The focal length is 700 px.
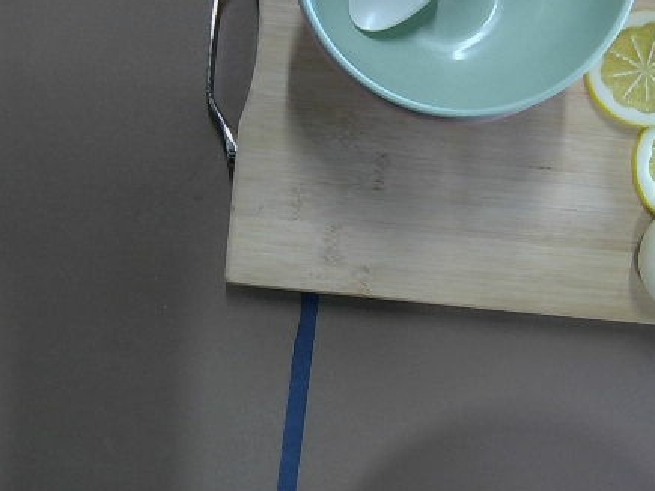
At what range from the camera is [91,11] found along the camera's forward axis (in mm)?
344

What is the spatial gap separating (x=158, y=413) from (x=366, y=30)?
0.212 meters

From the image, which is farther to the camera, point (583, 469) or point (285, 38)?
point (583, 469)

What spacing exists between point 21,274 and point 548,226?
0.264m

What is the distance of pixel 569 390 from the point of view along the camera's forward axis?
36.1cm

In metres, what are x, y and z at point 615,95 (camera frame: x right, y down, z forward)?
(0.144, -0.075, 0.347)

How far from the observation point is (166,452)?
0.353m

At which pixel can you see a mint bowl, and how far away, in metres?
(551, 36), 0.297 metres

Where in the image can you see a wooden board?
(444, 232)

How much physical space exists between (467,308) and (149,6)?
0.723 ft

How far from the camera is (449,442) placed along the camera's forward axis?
1.178 feet

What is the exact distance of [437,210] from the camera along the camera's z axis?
34.6 centimetres

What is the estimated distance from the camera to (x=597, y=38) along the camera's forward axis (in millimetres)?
275

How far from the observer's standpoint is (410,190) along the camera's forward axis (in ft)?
1.131

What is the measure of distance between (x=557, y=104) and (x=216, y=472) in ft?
0.829

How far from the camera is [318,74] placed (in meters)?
0.340

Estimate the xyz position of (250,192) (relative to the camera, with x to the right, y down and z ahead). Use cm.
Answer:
(-3.8, -2.6, 34.1)
